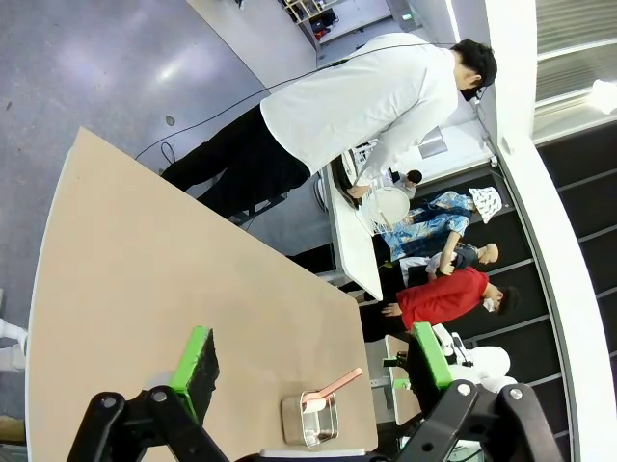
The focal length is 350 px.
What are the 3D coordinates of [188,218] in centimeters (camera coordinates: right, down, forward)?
(-21.3, -3.1, 60.2)

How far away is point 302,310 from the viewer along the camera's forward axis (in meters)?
0.91

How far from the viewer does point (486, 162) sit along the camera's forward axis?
4345mm

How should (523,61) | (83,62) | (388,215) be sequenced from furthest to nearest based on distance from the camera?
(523,61) > (388,215) > (83,62)

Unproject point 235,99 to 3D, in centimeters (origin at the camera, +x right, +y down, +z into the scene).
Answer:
(-56.3, -107.5, 257.1)

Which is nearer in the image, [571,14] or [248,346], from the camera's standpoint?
[248,346]

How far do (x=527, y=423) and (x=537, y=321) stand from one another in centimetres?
466.9

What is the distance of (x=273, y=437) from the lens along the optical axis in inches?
24.32

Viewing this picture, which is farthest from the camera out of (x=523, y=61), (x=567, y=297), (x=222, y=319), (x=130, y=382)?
(x=567, y=297)

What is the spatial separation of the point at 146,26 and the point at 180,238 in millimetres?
1904

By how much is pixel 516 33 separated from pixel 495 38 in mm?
233

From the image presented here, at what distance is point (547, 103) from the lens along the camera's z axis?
11.599 feet

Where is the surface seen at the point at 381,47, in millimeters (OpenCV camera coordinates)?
(228, -584, 958)

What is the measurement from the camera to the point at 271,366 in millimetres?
699

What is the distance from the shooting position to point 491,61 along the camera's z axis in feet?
3.18

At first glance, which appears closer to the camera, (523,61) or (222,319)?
(222,319)

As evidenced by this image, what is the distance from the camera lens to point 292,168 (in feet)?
3.68

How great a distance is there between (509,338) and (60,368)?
4.60 m

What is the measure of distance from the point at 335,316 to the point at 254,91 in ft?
8.04

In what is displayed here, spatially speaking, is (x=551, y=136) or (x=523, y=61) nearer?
(x=523, y=61)

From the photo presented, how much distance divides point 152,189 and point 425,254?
1.95m

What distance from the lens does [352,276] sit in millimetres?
1441

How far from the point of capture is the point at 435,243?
2.10 meters
